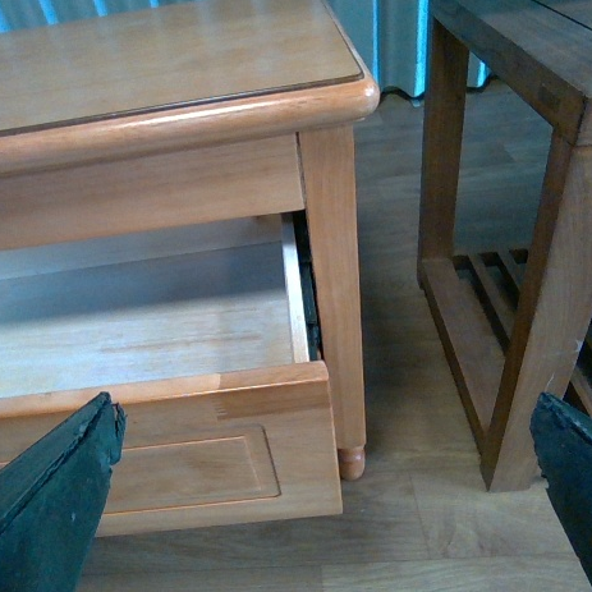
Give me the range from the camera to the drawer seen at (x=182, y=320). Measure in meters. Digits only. 0.467
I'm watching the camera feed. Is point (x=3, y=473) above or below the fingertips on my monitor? Below.
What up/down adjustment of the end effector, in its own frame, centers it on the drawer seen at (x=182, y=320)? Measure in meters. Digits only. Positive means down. 0.187
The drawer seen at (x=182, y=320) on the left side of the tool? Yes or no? Yes.
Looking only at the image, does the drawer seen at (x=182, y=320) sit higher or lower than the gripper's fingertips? Higher.
